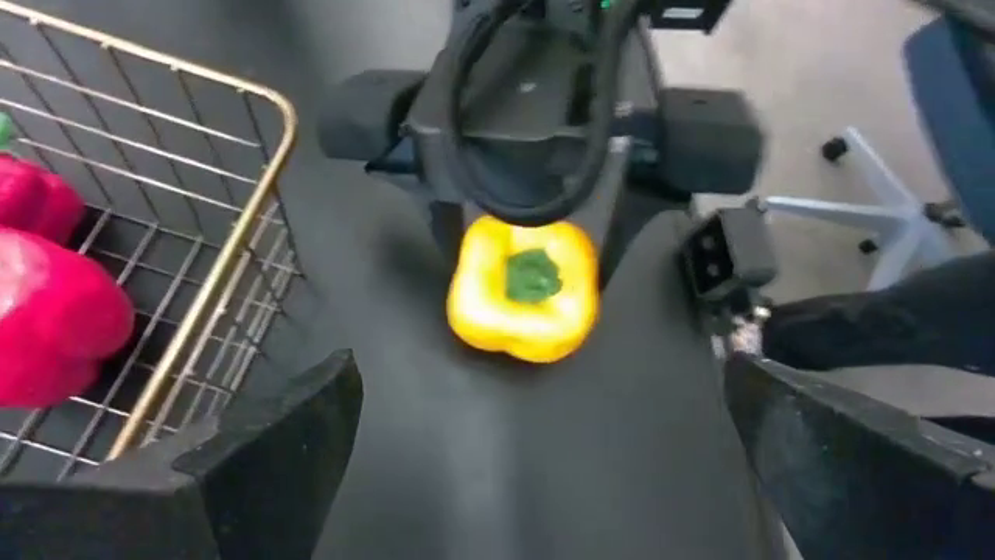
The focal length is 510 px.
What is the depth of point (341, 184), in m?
0.325
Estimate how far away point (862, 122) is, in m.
1.598
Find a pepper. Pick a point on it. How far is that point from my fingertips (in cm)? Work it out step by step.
Where the fingertips would meet: pixel (548, 373), depth ≈ 11.0 cm
Pepper: pixel (524, 288), depth ≈ 24.1 cm
Forward = object depth − fingertip depth = 24.1 − 11.0 = 13.1 cm
Right of the fingertips ≈ 0.1 cm
Down from the fingertips ≈ -1.7 cm
Straight-line distance = √(forward² + right² + down²) = √(13.1² + 0.1² + (-1.7)²) = 13.2 cm
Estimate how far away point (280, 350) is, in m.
0.284
